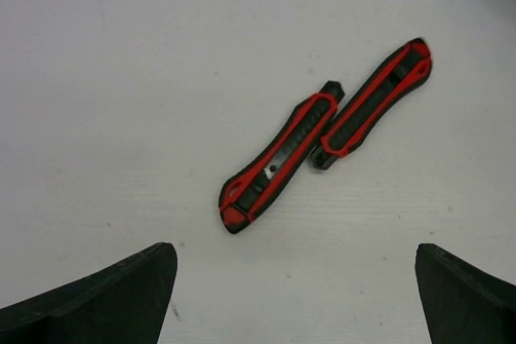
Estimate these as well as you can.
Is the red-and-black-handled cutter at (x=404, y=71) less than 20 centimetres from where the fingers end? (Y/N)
N
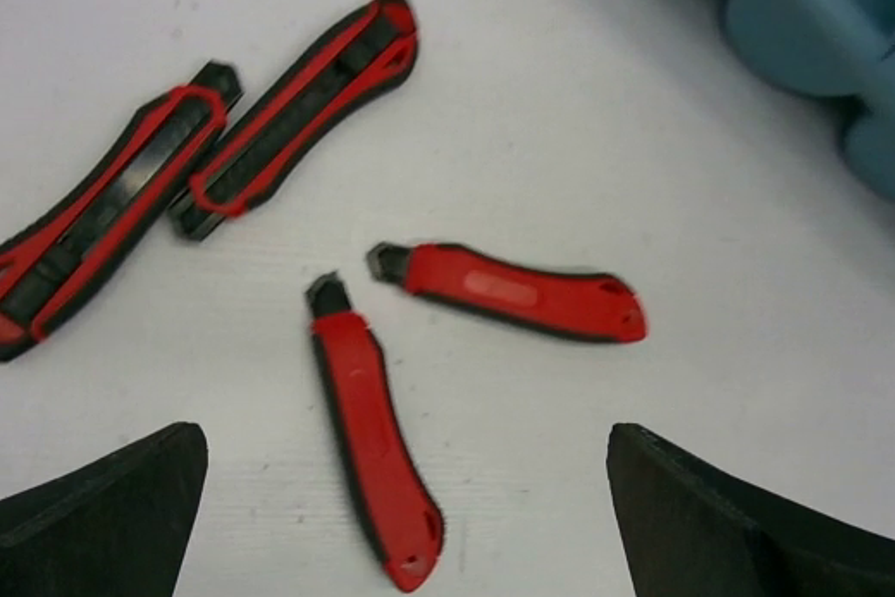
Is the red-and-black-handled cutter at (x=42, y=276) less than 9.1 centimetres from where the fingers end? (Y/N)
N
